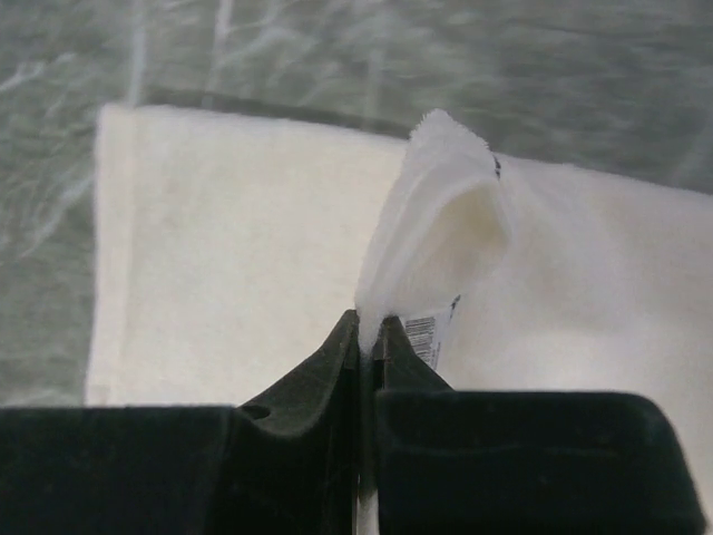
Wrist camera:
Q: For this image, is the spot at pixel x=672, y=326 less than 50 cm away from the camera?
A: Yes.
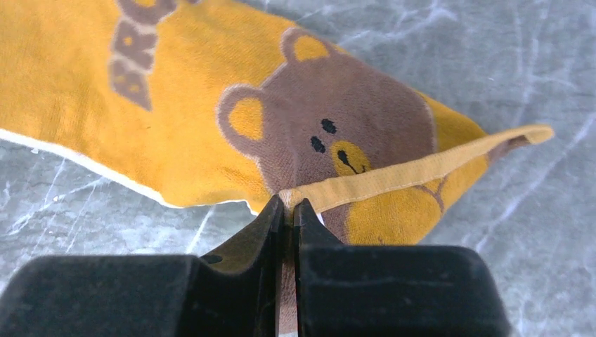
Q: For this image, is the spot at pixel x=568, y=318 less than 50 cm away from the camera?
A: Yes.
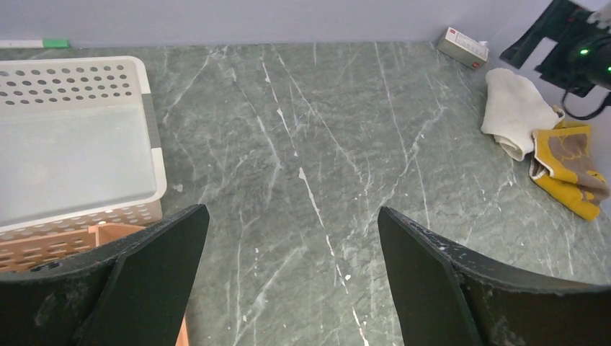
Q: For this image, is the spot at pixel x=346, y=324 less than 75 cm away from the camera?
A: Yes.
